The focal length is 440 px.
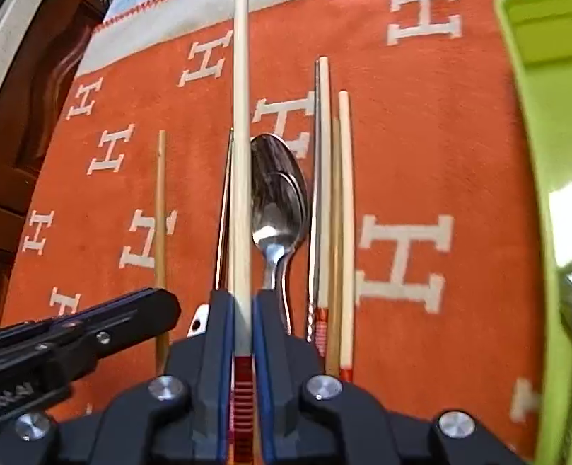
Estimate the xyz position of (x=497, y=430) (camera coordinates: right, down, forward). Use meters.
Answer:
(0.091, 0.086, 0.156)

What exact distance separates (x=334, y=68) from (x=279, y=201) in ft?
0.31

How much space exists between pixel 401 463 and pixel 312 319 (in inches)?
5.53

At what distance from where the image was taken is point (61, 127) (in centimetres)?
41.9

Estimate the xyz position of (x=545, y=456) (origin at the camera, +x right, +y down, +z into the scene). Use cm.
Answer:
(9.0, 7.8, 11.5)

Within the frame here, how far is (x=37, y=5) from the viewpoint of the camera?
474 millimetres

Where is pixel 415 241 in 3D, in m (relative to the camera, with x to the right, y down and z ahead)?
(0.061, 0.005, 0.200)

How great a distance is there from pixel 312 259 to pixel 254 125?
0.10m

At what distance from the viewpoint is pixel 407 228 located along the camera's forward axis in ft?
0.67

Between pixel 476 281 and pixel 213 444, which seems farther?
pixel 476 281

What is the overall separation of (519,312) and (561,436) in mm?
59

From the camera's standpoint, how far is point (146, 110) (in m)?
0.34

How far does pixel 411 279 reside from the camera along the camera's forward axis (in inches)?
7.71

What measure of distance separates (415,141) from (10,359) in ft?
0.66

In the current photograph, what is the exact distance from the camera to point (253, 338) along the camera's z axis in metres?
0.11

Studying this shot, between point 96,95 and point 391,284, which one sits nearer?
point 391,284

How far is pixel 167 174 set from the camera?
0.30m

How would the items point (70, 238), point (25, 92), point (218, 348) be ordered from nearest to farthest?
point (218, 348)
point (70, 238)
point (25, 92)

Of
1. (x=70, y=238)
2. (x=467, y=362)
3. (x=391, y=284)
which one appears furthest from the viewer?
(x=70, y=238)

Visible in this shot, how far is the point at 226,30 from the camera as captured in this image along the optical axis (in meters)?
0.32

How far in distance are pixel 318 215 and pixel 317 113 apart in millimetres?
63

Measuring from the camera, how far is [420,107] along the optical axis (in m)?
0.22
